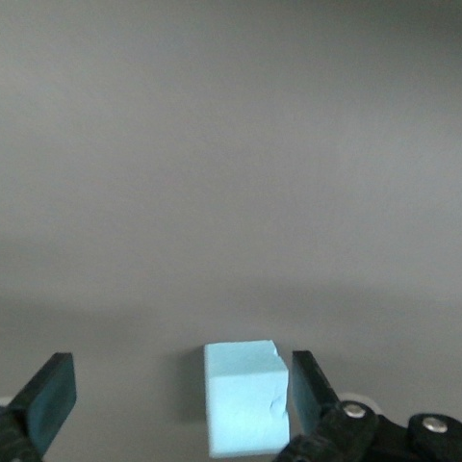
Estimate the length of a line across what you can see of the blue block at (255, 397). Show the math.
Real size ≈ 5.7 cm
Edge pixels: (205, 401), (287, 396)
Apparent size = √((287 - 205)² + (401 - 396)²) = 82 px
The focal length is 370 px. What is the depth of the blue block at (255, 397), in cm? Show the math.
Depth = focal length · real size / apparent size = 370 · 5.7 / 82 = 25.7 cm
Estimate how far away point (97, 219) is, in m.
0.313
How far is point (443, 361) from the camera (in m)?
0.343
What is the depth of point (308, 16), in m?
0.301
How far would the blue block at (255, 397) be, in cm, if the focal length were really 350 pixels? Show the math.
Depth = focal length · real size / apparent size = 350 · 5.7 / 82 = 24.3 cm
